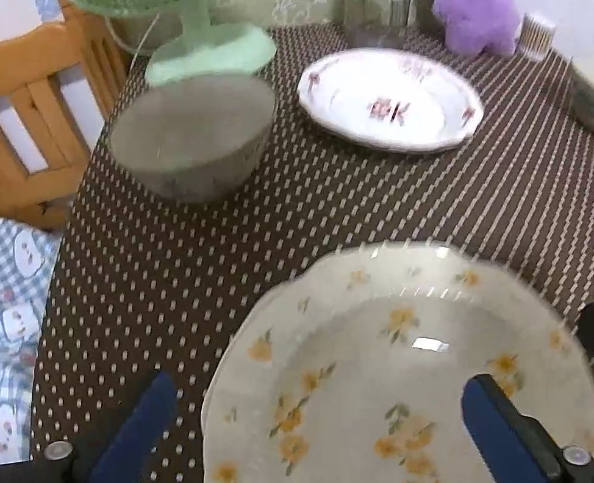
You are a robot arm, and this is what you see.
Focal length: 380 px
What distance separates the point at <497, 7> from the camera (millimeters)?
Approx. 382 millimeters.
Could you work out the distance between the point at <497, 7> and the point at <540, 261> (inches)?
Approx. 14.7 inches.
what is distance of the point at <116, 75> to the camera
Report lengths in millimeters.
Approx. 489 millimeters.
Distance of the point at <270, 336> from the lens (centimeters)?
Approx. 17.9 centimeters.
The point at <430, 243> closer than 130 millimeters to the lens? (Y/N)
N.
